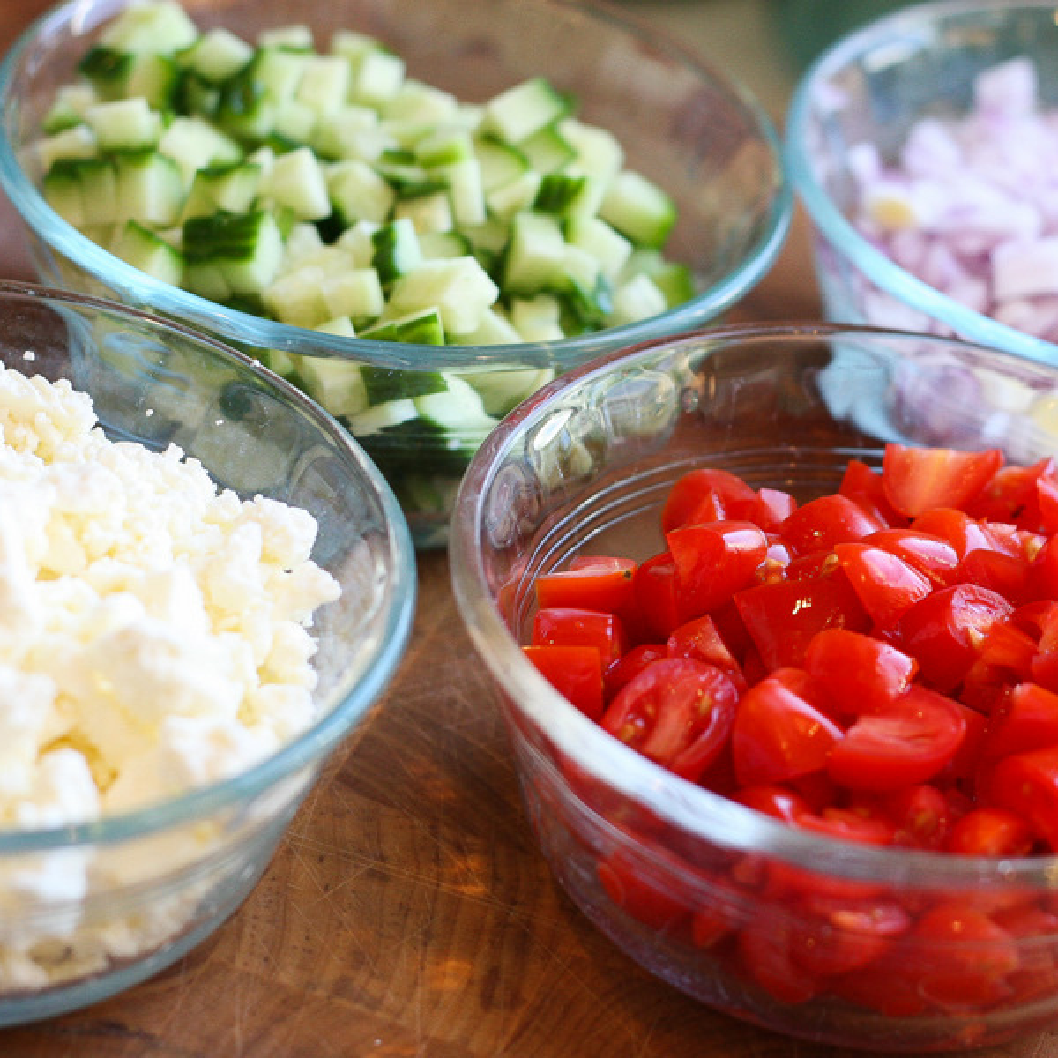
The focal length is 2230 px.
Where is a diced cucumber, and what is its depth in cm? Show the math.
Position in the image: (447, 291)
Edge pixels: (390, 291), (498, 293)
Apparent size = √((498 − 390)² + (293 − 291)²) = 108 px
Actual size ≈ 1.8 cm
Depth = focal length × actual size / apparent size = 2230 × 1.8 / 108 = 37.2 cm
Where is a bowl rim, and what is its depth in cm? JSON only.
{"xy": [836, 850], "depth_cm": 28.0}
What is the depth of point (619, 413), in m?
0.361
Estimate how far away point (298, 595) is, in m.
0.314
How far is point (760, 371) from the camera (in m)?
0.376
